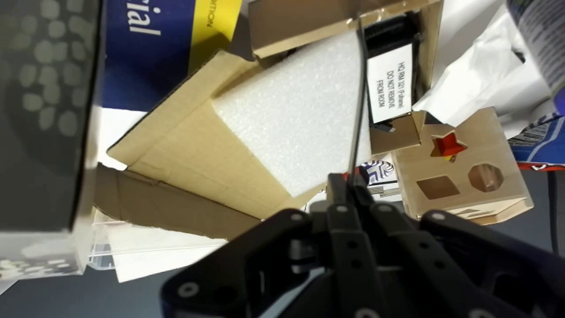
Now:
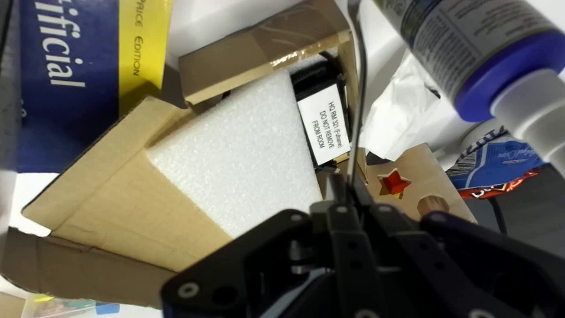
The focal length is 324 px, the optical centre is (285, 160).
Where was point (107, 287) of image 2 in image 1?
[172, 217]
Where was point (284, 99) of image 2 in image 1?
[353, 58]
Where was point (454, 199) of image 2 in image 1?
[510, 171]
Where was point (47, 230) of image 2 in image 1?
[124, 165]
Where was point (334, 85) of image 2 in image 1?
[409, 45]
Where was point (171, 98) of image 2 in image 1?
[239, 50]
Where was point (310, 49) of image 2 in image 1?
[393, 8]
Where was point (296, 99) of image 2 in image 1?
[366, 57]
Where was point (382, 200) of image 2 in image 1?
[432, 162]
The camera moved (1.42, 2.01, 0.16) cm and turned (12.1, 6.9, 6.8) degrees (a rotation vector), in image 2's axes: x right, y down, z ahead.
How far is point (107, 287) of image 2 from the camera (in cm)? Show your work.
Match in image 1: (172, 217)
Lens distortion: small
Without the rotation = (172, 217) rotated by (-12.1, -6.9, -6.8) degrees = (129, 314)
Parallax in y = 314 - 287 = 27 px
Pixels from centre = 314 - 160 = 154 px
Depth = (focal length · move down - pixels from centre · move ahead) / parallax = (324 · 2.01 - 154 · 0.16) / 27 = (651.24 - 24.64) / 27 = 626.6 / 27 = 23.2 cm
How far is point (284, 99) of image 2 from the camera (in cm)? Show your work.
Match in image 1: (353, 58)
Lens distortion: small
Without the rotation = (353, 58) rotated by (-12.1, -6.9, -6.8) degrees = (303, 126)
Parallax in y = 126 - 99 = 27 px
Pixels from centre = 126 - 160 = -34 px
Depth = (focal length · move down - pixels from centre · move ahead) / parallax = (324 · 2.01 - (-34) · 0.16) / 27 = (651.24 - (-5.44)) / 27 = 656.68 / 27 = 24.3 cm
